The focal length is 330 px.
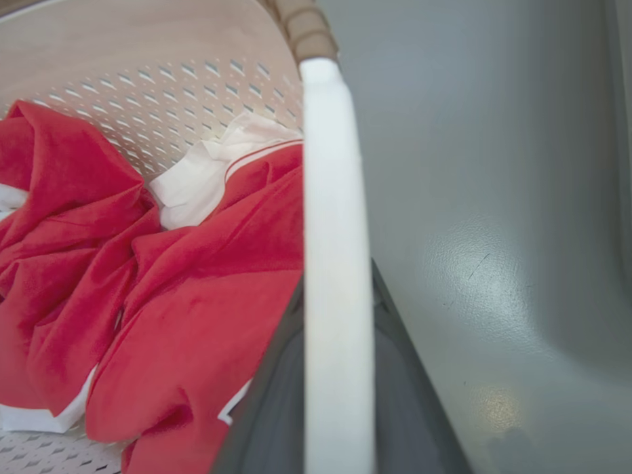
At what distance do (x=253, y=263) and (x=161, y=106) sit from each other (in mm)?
98

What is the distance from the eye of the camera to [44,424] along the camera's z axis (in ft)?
0.655

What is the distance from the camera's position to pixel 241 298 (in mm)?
170

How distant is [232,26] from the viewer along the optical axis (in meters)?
0.129

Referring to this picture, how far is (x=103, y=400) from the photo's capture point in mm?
179

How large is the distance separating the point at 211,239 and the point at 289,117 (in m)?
0.076

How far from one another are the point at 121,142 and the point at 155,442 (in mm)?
171

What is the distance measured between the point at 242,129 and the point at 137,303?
118mm

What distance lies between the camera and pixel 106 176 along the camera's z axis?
0.196m

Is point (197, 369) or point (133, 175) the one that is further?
point (133, 175)

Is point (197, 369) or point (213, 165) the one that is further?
point (213, 165)

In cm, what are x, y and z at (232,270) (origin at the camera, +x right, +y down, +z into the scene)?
(-4.6, 1.9, 18.9)

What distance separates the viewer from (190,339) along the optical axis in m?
0.168

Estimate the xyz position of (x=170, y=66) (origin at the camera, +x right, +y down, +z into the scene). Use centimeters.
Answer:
(-6.8, -8.0, 15.7)

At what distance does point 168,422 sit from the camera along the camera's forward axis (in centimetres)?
16.2

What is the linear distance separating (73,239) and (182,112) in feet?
0.314

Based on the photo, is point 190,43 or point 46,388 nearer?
point 190,43

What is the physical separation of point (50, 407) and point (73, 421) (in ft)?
0.053

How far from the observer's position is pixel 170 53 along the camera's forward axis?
0.149 metres

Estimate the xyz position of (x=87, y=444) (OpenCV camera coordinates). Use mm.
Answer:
(-137, 124, 197)

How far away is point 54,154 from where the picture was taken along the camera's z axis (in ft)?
0.571
